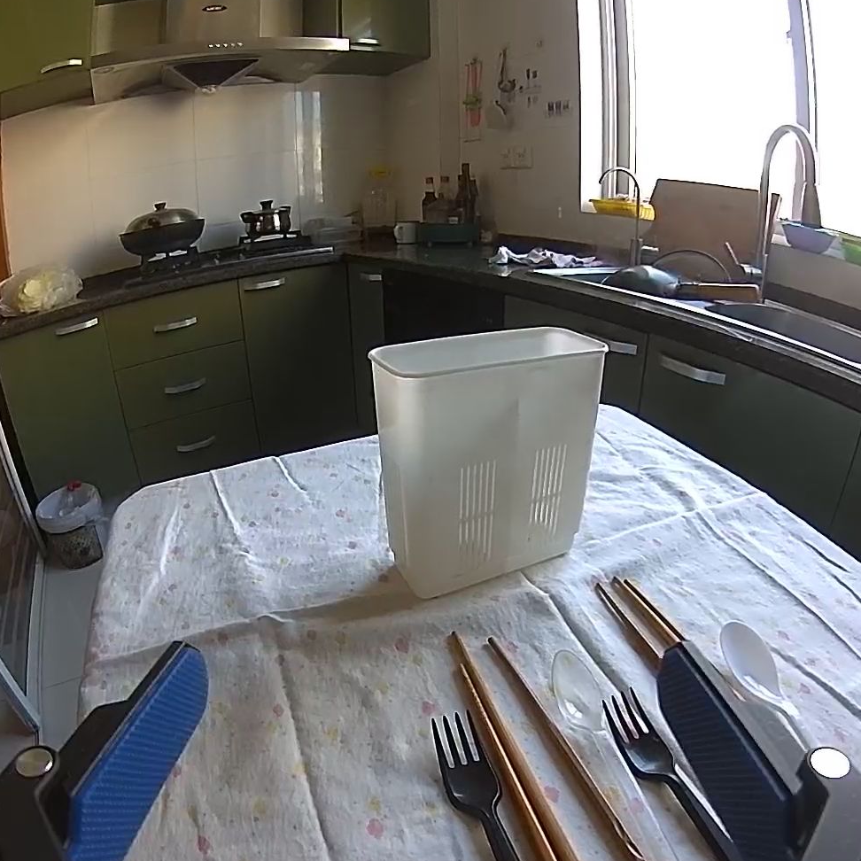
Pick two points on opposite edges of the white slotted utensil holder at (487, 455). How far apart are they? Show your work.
Physical size ≈ 16.8 cm
Edges: (486, 332), (509, 573)
Size in the image = √((509 − 486)² + (573 − 332)²) = 242 px
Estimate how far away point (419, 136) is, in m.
2.003
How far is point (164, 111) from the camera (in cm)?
162.9
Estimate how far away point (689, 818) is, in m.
0.214
